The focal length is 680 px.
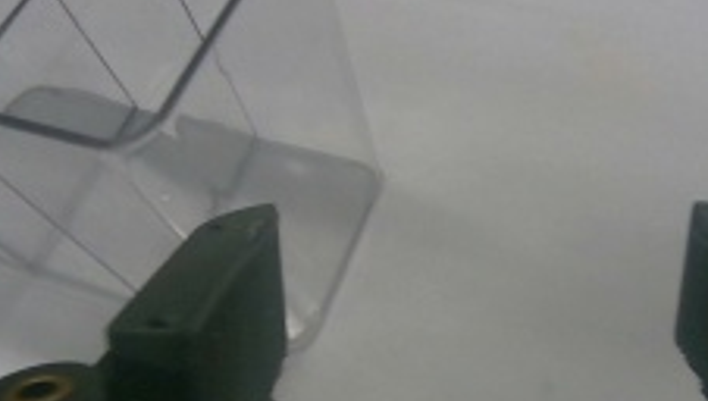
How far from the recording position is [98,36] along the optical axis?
0.202 m

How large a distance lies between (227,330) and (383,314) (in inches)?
3.75

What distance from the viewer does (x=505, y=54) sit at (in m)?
0.210

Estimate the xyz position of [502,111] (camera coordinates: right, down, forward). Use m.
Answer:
(0.044, -0.026, 0.198)

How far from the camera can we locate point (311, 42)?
0.138 metres

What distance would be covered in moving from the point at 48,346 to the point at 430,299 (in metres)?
0.101

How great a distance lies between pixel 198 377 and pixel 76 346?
127 mm

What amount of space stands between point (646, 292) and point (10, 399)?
0.456 feet

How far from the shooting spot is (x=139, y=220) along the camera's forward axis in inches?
4.81

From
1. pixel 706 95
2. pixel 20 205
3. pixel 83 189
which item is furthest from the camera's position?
pixel 706 95

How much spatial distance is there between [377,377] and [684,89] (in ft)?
0.395

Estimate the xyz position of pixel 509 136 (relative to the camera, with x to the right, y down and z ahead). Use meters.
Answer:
(0.045, -0.018, 0.193)

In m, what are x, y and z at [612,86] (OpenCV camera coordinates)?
(0.076, -0.034, 0.196)

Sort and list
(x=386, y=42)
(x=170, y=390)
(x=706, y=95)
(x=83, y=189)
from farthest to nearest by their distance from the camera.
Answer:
(x=386, y=42)
(x=706, y=95)
(x=83, y=189)
(x=170, y=390)

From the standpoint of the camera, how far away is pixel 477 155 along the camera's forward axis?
19.2 centimetres

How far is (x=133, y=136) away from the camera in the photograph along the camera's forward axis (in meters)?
0.099

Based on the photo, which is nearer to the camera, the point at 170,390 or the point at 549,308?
the point at 170,390

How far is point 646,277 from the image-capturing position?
0.533ft

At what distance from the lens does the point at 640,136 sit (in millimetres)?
185

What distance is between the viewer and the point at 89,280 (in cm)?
18.4

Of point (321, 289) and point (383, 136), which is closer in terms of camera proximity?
point (321, 289)

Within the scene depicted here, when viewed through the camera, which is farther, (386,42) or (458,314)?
(386,42)

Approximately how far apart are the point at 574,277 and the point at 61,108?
0.523ft
